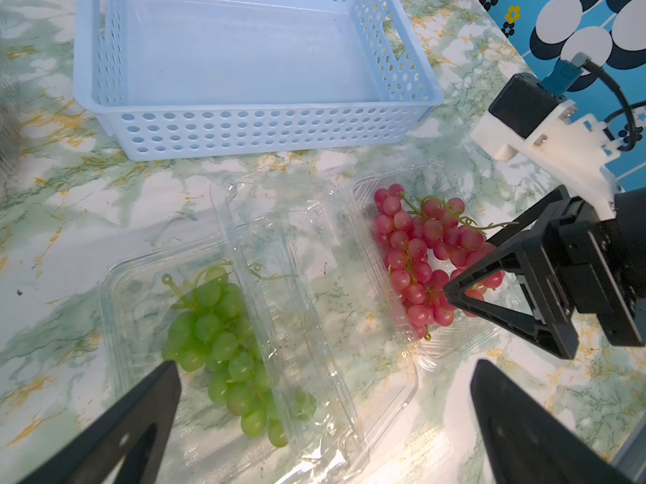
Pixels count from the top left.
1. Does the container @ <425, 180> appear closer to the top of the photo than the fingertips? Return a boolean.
True
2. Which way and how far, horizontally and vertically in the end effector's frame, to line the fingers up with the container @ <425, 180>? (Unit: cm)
13.8 cm right, 5.8 cm down
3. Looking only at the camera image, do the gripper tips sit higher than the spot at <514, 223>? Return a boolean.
False
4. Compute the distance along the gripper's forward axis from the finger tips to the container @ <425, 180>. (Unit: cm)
29.9 cm
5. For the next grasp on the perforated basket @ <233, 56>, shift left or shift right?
Left
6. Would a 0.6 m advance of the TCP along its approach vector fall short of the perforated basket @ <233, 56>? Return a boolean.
False
